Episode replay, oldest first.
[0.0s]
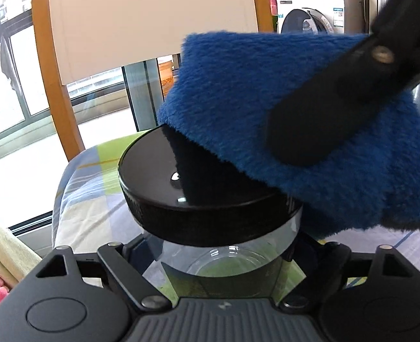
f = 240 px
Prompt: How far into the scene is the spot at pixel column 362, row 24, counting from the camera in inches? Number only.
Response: 38.4

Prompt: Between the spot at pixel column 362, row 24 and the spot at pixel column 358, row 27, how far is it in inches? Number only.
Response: 1.6

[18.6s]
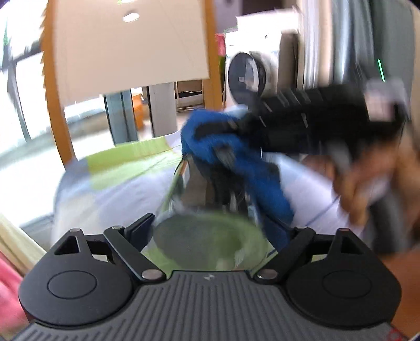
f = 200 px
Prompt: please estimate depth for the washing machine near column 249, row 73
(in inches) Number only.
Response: 52.9

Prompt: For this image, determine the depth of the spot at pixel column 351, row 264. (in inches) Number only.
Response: 2.1

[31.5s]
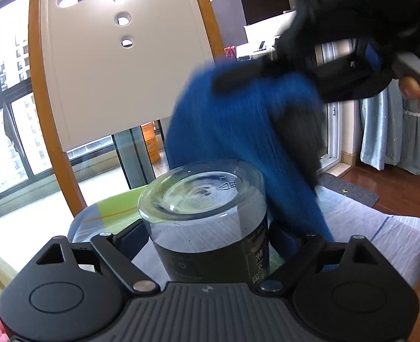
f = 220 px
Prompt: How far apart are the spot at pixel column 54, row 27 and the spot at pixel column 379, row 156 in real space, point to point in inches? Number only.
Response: 64.5

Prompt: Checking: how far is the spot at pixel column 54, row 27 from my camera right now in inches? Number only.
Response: 9.7

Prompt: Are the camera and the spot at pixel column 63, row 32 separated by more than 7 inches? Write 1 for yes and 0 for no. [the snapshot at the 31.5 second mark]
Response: 1

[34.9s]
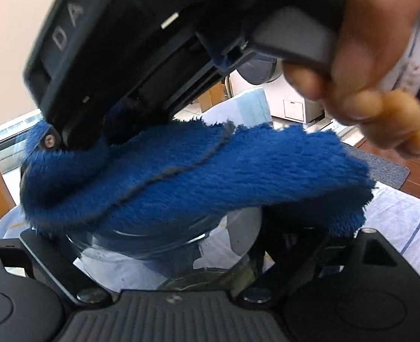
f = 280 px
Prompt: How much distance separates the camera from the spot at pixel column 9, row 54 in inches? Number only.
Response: 10.4

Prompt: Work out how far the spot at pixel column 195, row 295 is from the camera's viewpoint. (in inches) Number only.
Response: 2.6

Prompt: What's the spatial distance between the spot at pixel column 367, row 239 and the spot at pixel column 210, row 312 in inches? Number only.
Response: 2.4

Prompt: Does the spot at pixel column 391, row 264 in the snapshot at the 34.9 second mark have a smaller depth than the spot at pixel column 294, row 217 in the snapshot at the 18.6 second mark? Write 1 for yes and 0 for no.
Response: 1

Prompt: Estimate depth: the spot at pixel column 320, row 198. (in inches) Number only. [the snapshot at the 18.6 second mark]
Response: 9.9

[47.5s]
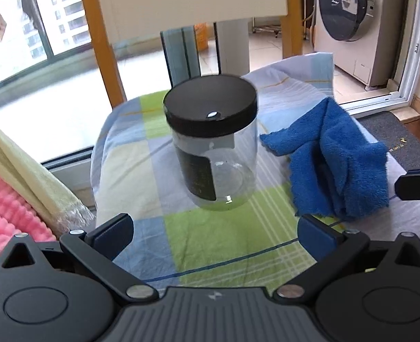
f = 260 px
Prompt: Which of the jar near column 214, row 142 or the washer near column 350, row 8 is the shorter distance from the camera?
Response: jar

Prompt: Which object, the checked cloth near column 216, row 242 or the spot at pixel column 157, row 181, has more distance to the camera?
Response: spot at pixel column 157, row 181

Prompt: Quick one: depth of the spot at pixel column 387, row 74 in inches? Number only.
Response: 47.3

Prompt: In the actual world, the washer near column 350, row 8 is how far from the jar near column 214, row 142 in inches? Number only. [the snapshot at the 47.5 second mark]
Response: 56.8

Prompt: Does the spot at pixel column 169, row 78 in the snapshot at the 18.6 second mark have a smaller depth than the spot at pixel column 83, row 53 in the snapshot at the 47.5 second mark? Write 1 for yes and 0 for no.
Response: 1

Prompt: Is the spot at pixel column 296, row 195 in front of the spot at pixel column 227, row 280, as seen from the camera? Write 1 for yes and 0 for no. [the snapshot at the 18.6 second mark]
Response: 0

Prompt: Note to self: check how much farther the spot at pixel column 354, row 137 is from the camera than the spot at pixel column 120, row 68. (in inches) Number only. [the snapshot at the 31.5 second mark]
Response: 33.9

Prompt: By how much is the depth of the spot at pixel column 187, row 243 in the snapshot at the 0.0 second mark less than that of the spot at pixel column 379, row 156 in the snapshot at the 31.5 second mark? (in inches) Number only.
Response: 39.9

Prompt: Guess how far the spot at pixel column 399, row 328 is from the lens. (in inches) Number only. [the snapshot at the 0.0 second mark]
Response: 1.4

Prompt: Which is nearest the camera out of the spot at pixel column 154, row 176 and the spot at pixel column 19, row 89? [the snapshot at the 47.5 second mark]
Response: spot at pixel column 154, row 176

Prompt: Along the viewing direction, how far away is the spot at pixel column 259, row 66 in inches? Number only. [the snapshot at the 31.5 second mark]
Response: 4.1

